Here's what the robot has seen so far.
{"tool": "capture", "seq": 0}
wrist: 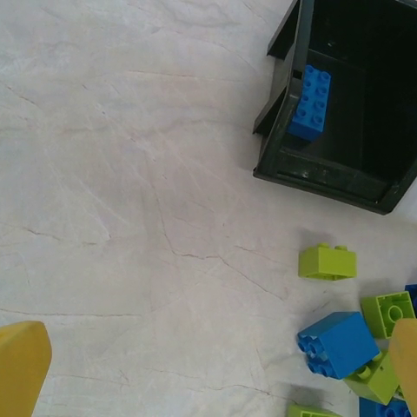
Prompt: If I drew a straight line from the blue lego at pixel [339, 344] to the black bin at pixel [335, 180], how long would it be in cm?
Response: 12.0 centimeters.

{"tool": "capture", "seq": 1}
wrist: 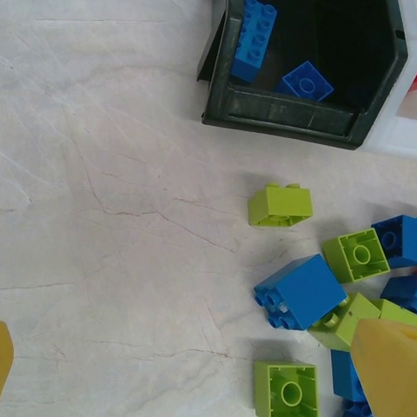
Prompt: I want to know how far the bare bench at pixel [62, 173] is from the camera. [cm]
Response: 22.7 centimeters.

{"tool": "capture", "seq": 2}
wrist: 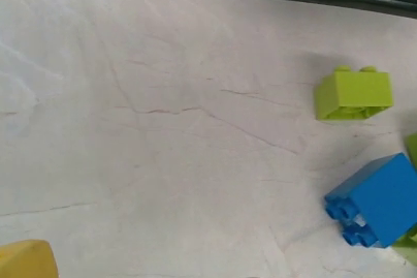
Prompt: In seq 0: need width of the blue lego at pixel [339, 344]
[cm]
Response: 5.0 centimeters.

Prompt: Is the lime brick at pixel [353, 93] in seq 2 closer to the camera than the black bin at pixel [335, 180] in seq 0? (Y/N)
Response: Y.

